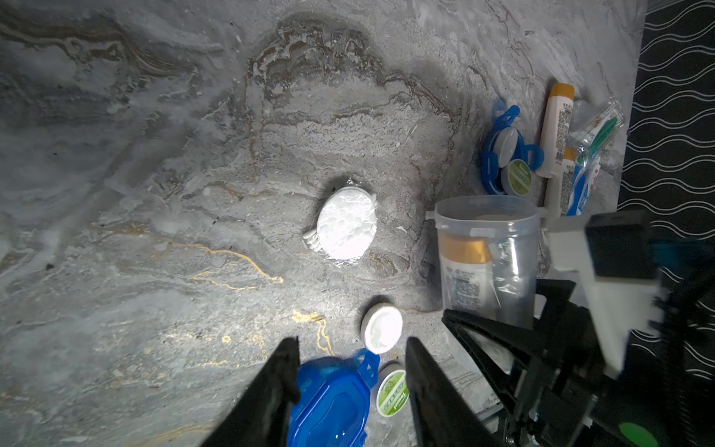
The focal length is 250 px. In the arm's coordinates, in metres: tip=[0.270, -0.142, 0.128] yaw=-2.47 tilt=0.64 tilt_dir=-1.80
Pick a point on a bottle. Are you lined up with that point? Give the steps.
Bottle: at (559, 106)
Where the gripper would land if lowered vertically: (277, 268)
Offset right in the image: about 0.384 m
Offset up in the image: about 0.163 m
Image right, in the arm's axes = (cos(yaw), sin(yaw)) = (cos(-2.47), sin(-2.47)) = (-0.783, -0.622)
Image up, in the arm's axes = (-sin(yaw), cos(yaw)) = (0.622, -0.783)
Move = offset right * image right + offset up * image up = 0.384 * (-0.783, -0.622) + 0.163 * (0.622, -0.783) = (-0.199, -0.366) m
Target = tip + move = (0.270, -0.142) + (-0.199, -0.366) = (0.071, -0.508) m
Distance to move = sqrt((-0.199)^2 + (-0.366)^2) = 0.417 m
Lined up (within 0.02 m)? 0.417 >= 0.02, so no
